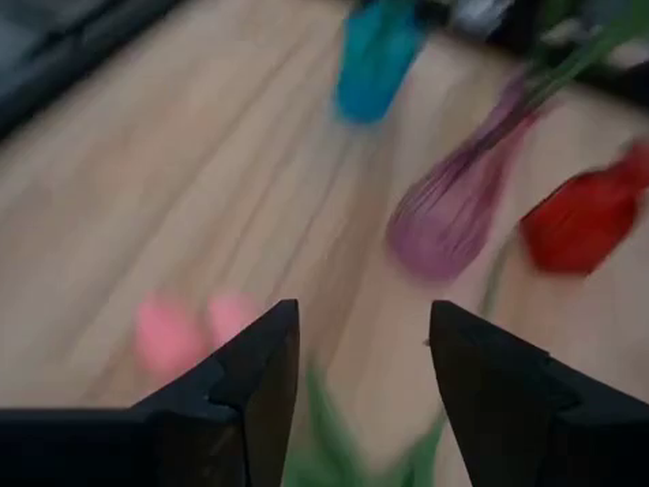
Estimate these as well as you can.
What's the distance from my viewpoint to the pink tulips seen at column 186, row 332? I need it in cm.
24.4 centimeters
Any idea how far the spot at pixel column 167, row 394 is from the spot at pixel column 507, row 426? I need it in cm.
5.3 centimeters
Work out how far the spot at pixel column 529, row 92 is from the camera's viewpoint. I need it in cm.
22.7 centimeters
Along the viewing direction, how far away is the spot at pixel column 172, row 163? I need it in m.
0.342 meters
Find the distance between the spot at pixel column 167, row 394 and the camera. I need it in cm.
6.2 centimeters
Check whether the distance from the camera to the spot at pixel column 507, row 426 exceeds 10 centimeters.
no
